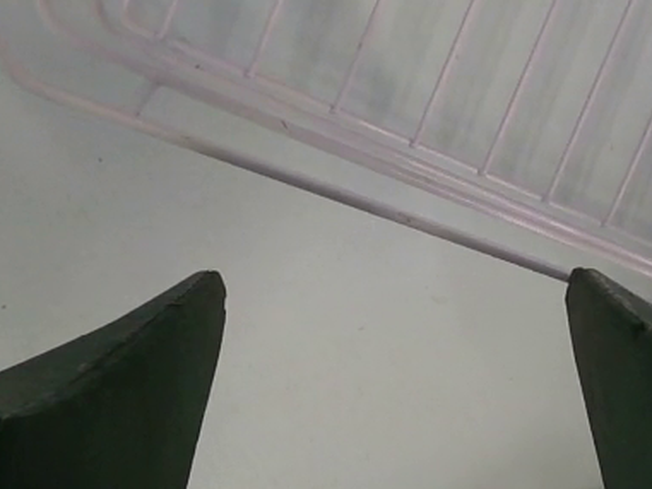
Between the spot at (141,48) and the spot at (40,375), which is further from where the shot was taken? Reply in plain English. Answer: The spot at (141,48) lies farther out.
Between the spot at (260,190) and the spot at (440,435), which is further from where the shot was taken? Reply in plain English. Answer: The spot at (440,435) lies farther out.
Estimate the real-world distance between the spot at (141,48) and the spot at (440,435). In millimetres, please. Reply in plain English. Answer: Close to 191 millimetres.
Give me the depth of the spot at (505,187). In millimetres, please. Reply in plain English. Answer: 262 millimetres from the camera.
